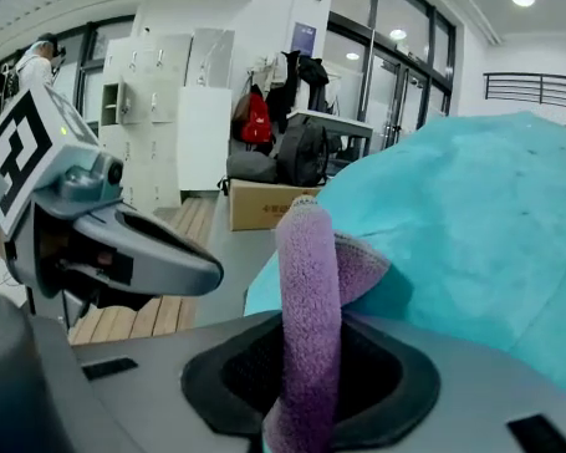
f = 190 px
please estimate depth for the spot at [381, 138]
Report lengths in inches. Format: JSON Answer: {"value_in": 117.0}
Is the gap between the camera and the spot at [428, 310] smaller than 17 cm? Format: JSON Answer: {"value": true}
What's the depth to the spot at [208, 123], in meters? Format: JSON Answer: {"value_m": 1.667}
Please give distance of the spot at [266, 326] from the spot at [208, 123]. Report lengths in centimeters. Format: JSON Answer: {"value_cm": 203.1}
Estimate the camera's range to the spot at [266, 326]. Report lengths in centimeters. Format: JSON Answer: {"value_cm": 8.4}
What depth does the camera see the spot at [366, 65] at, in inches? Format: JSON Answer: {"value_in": 90.6}
